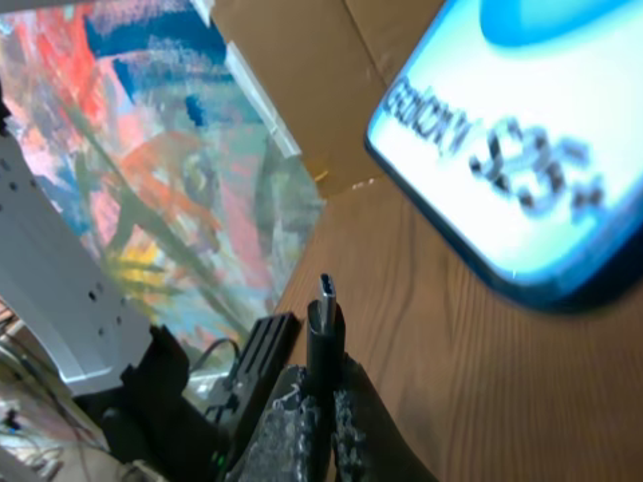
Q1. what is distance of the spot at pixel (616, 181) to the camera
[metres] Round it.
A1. Around 0.04 m

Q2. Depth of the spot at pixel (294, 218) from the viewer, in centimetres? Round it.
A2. Around 98 cm

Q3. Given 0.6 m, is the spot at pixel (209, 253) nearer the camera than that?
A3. Nope

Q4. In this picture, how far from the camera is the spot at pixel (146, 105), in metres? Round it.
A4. Around 0.91 m

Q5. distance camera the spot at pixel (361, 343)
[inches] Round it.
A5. Around 19 in

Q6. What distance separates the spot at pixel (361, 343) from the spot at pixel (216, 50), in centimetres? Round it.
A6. Around 62 cm

